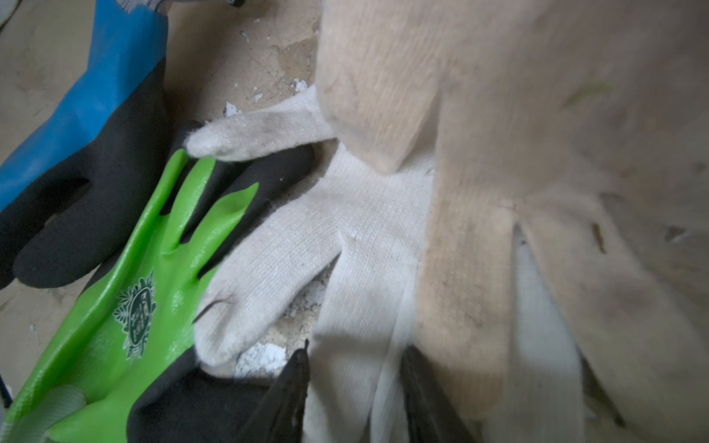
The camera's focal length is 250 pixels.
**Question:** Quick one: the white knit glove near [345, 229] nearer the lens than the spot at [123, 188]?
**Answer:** Yep

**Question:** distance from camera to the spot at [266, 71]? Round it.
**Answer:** 0.15 meters

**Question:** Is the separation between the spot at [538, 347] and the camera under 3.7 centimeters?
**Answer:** Nope

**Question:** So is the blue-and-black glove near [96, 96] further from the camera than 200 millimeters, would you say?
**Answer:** Nope

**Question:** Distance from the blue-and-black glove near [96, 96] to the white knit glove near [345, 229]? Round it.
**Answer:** 0.13 meters

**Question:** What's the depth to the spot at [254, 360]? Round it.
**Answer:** 0.12 meters

